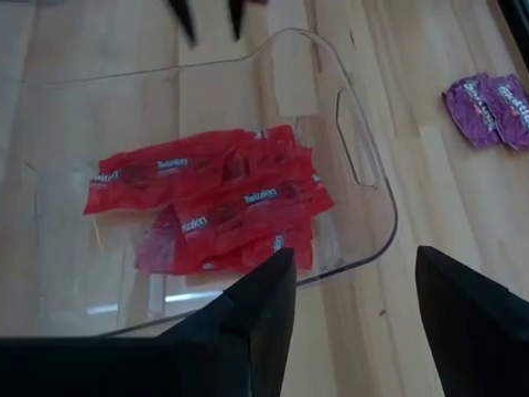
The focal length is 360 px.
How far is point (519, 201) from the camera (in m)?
0.342
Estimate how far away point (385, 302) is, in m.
0.289
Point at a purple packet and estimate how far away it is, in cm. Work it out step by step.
Position in the image: (463, 97)
Endpoints: (451, 116), (490, 109)
Size in pixels = √((490 − 451)² + (116 − 109)²) = 40 px
True size ≈ 4.2 cm
Distance = focal length × true size / size in pixels = 360 × 4.2 / 40 = 37.8 cm
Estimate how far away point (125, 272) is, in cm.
27.3
